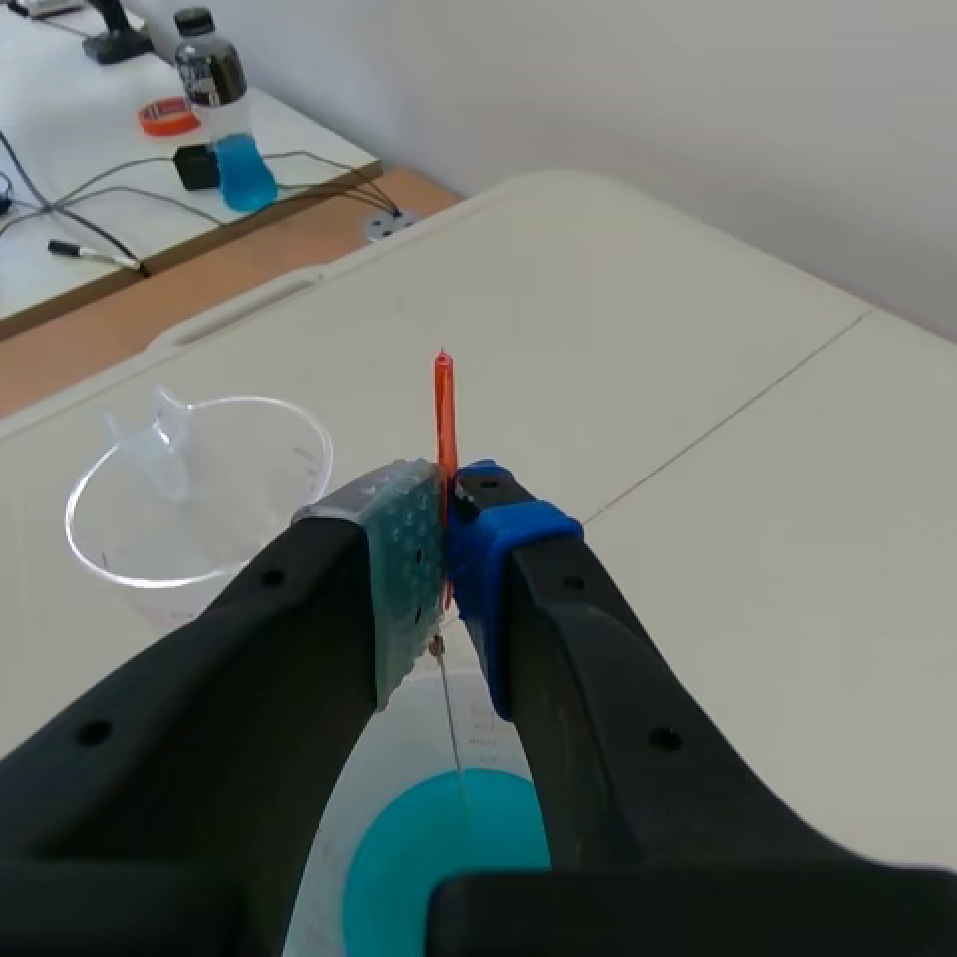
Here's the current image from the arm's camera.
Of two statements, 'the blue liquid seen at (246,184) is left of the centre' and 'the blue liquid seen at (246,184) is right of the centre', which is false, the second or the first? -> The second
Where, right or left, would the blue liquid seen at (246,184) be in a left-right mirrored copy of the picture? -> Right
